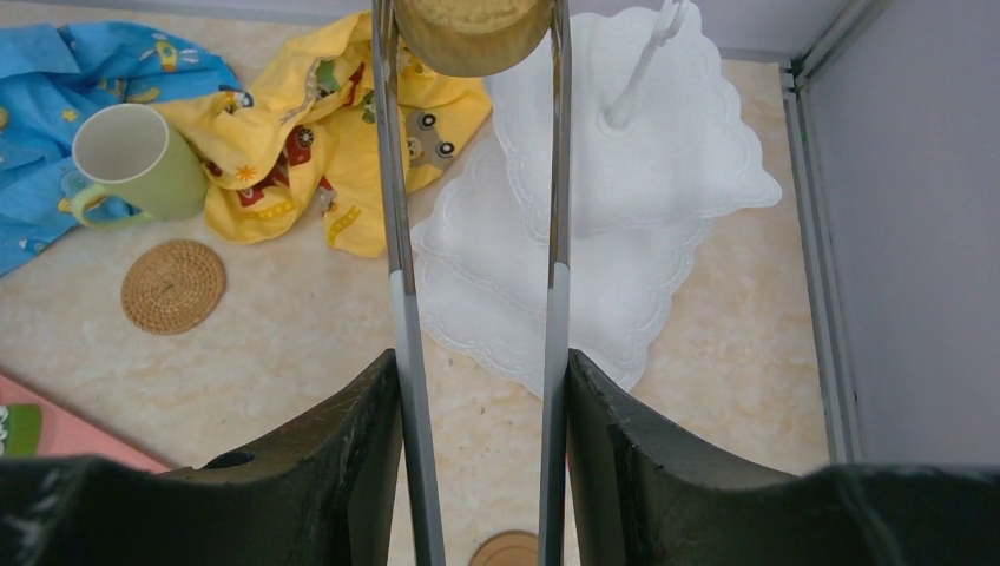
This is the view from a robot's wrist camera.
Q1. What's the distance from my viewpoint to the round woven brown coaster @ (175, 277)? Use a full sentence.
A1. The z-distance from the camera to the round woven brown coaster @ (175, 277) is 51.2 centimetres.

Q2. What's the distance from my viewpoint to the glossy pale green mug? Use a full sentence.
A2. The z-distance from the camera to the glossy pale green mug is 48.5 centimetres.

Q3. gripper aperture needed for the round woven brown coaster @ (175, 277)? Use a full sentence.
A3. A gripper closing on the round woven brown coaster @ (175, 277) needs an opening of about 9.9 centimetres.

